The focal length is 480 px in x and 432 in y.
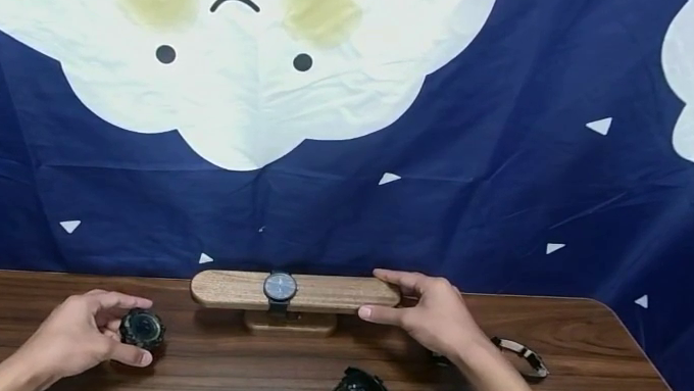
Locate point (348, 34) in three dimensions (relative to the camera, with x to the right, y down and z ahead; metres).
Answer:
(-0.001, -0.163, 0.469)

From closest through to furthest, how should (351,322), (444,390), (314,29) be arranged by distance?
(314,29)
(444,390)
(351,322)

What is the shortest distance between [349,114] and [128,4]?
0.236 metres

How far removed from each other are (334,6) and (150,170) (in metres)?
0.274

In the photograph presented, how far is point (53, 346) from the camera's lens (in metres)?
0.406

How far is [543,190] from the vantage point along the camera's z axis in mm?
625

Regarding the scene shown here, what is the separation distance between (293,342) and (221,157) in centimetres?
27.4

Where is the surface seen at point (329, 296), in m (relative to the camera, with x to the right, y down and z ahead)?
(-0.021, 0.136, 0.574)

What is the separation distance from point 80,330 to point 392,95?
0.406 meters

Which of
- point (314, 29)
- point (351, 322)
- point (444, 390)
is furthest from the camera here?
point (351, 322)

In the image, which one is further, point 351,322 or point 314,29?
point 351,322

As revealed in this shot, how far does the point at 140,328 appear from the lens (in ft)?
1.676

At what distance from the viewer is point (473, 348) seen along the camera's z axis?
1.586ft

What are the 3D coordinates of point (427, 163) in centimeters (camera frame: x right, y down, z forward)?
(9.1, -3.9, 57.6)

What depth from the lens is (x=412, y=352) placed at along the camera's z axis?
622 millimetres

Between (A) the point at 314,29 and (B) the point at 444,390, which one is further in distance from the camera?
(B) the point at 444,390

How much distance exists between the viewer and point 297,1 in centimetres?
45.0

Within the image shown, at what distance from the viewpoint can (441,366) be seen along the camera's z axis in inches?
24.18

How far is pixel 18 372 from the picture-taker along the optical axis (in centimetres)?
37.5

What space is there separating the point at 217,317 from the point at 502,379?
35.2 cm

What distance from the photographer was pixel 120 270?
643 millimetres

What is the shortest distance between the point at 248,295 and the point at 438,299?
0.714 feet
